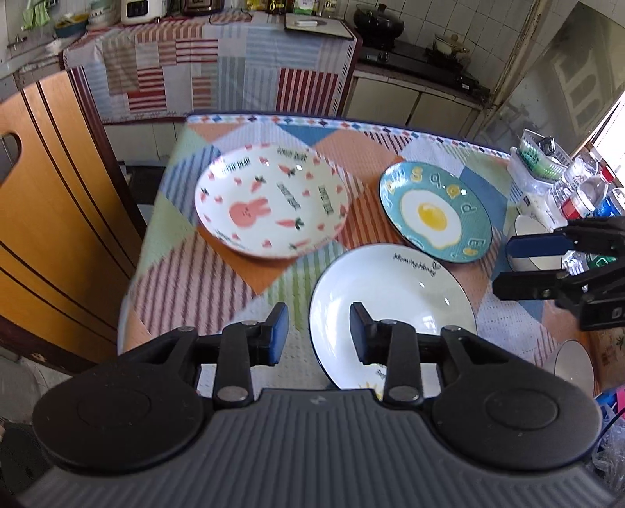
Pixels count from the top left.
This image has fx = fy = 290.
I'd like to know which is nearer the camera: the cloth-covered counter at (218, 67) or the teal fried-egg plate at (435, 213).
teal fried-egg plate
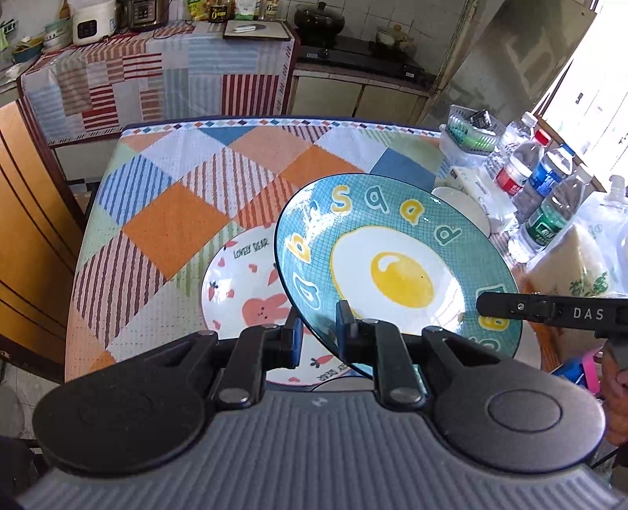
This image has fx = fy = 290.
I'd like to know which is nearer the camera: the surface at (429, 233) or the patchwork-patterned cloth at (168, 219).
surface at (429, 233)
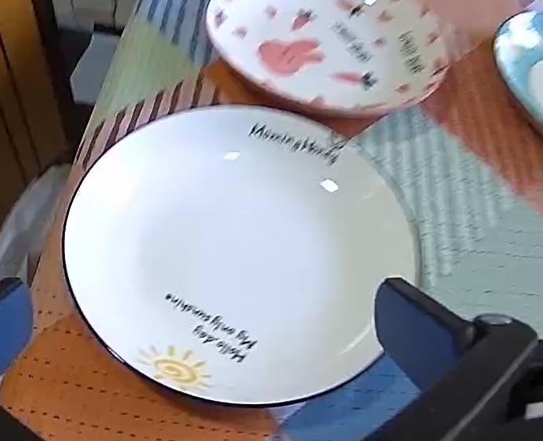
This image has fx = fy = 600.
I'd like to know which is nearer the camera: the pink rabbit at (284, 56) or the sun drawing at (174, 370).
sun drawing
